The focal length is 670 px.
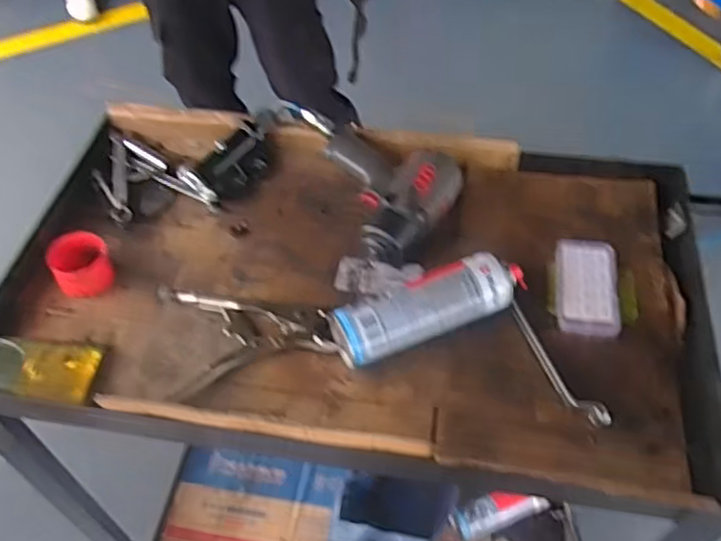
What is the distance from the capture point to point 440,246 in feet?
2.786

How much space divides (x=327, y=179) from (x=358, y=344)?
318mm

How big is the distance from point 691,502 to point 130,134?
0.881 m

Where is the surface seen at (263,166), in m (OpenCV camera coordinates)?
(-0.136, -0.146, 0.944)

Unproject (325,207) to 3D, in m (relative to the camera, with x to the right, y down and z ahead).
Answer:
(-0.047, -0.085, 0.911)

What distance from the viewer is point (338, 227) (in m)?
0.884

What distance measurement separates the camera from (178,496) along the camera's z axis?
142.8 centimetres

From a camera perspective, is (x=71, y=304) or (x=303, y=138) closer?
(x=71, y=304)

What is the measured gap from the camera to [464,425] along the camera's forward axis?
2.282 feet

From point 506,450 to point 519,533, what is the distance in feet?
2.570

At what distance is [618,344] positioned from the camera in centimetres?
72.1

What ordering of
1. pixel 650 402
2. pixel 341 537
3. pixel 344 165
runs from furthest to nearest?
pixel 341 537, pixel 344 165, pixel 650 402

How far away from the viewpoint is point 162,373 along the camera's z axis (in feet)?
2.435

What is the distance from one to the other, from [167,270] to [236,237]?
0.099 meters

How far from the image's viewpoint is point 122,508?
1.364m

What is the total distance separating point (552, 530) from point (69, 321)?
1.005 meters

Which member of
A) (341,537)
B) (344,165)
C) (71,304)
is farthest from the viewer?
(341,537)

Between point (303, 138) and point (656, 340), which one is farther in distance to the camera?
point (303, 138)

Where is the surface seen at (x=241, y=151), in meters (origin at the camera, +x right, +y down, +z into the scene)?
(-0.164, -0.163, 0.925)

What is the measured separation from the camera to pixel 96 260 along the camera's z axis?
32.45 inches

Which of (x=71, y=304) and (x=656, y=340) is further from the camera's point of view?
(x=71, y=304)

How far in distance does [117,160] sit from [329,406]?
0.502 m

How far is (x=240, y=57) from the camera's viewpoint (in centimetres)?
175.5
